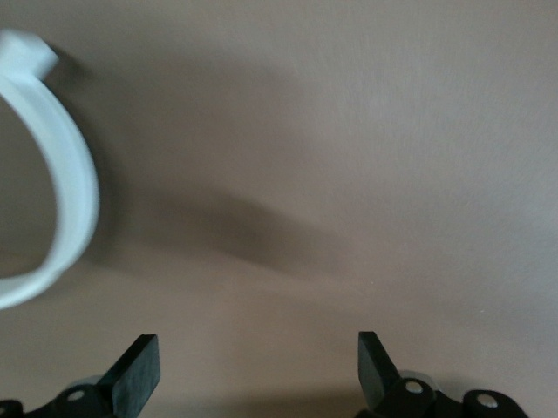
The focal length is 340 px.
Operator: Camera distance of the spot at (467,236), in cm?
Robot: Looks like 22.3 centimetres.
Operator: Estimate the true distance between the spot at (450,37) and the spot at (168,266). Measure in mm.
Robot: Looks like 216 millimetres.
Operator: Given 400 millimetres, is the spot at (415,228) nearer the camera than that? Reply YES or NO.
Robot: YES
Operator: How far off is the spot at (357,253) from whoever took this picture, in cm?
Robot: Roughly 22.6 centimetres from the viewpoint.
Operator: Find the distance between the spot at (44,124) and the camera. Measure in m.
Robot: Close to 0.175 metres.
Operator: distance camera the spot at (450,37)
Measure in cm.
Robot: It's about 17.8 centimetres away.
